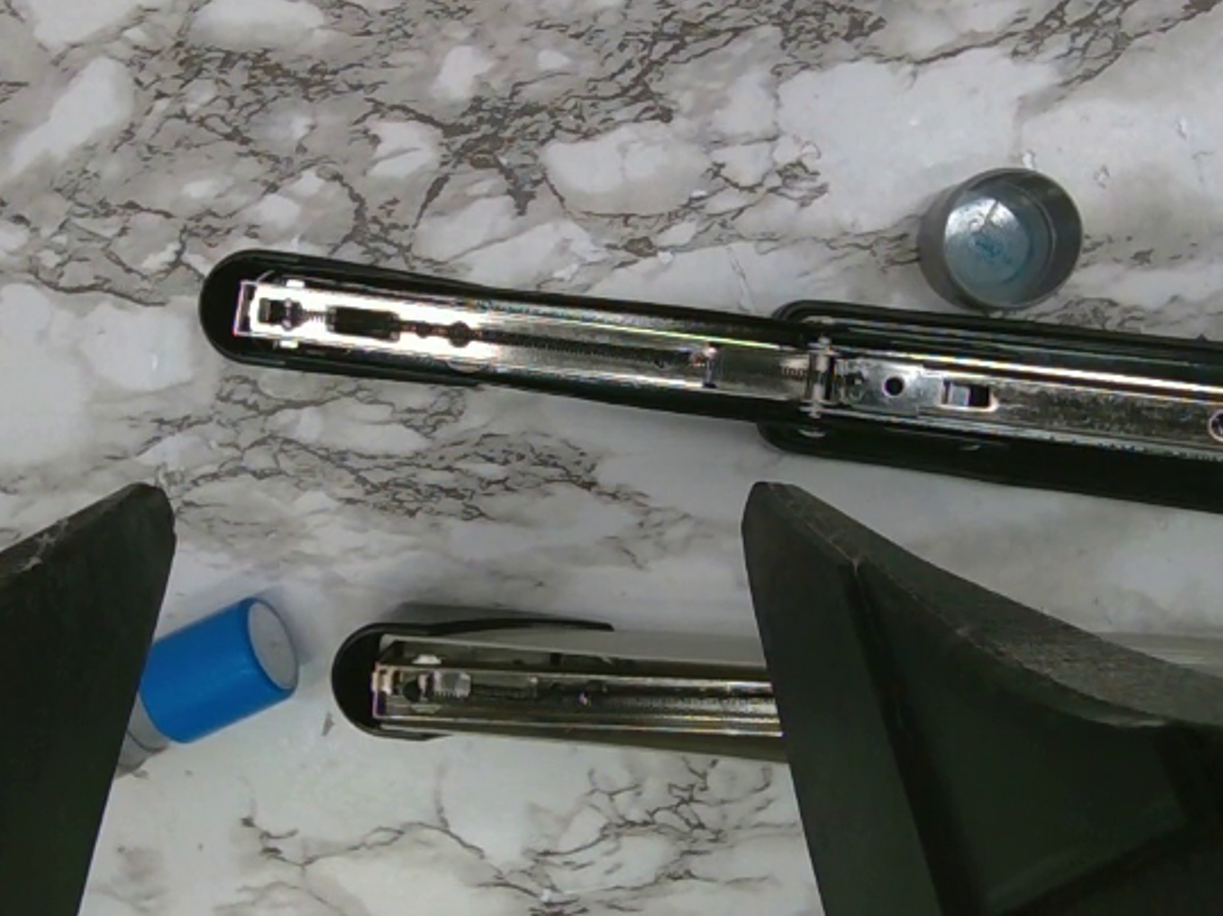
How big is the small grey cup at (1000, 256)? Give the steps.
Real span ≈ 3.2 cm
Opposite edges: (1000, 169), (1000, 310)
Apparent span = 310 − 169 = 141 px
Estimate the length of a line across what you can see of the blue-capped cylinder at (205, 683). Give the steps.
Real span ≈ 2.7 cm
Opposite edges: (179, 627), (227, 728)
Apparent span = √((227 − 179)² + (728 − 627)²) = 112 px
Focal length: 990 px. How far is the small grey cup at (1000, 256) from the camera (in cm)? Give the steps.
Distance from the camera = focal length × real span / apparent span = 990 × 3.2 / 141 = 22.5 cm
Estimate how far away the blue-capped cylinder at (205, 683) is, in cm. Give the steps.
Distance from the camera = focal length × real span / apparent span = 990 × 2.7 / 112 = 23.9 cm
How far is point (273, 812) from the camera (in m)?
0.263
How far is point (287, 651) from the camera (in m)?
0.252
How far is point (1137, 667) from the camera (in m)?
0.082
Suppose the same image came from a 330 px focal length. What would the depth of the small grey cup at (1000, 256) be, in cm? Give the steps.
Distance from the camera = focal length × real span / apparent span = 330 × 3.2 / 141 = 7.5 cm
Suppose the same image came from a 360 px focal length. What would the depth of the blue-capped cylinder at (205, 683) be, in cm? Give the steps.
Distance from the camera = focal length × real span / apparent span = 360 × 2.7 / 112 = 8.7 cm
